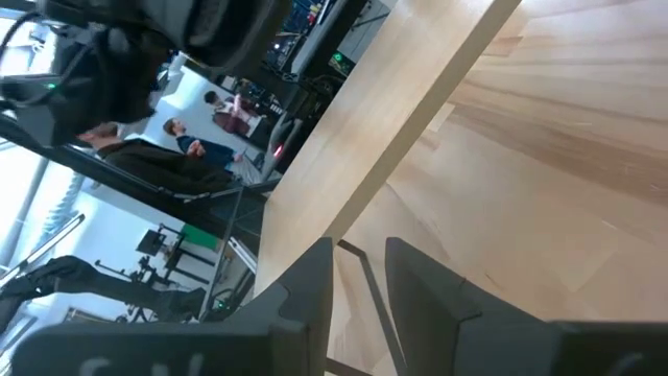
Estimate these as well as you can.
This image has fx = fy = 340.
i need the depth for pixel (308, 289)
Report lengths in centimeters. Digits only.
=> 7.0
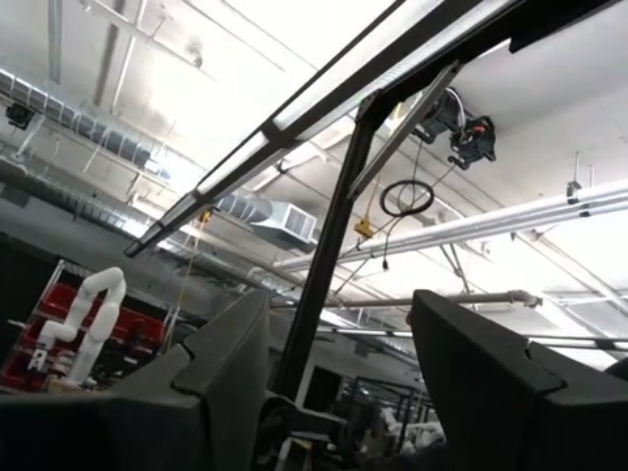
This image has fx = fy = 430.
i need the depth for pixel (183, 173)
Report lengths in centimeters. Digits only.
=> 382.0
